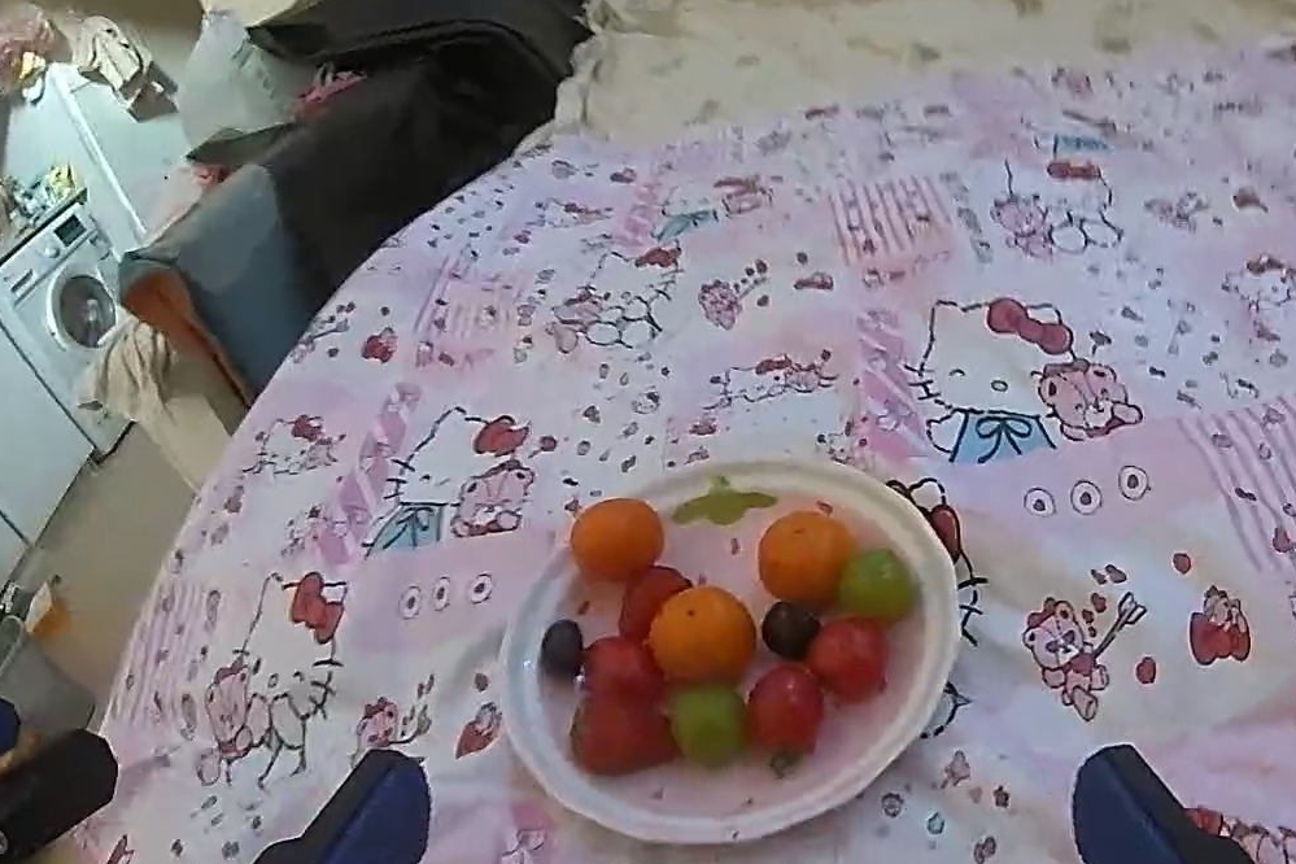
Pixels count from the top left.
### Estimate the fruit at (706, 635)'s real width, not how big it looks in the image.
Around 2 in.

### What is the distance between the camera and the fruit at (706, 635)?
Around 13 in.

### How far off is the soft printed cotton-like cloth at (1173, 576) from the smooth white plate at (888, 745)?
Around 5 in.

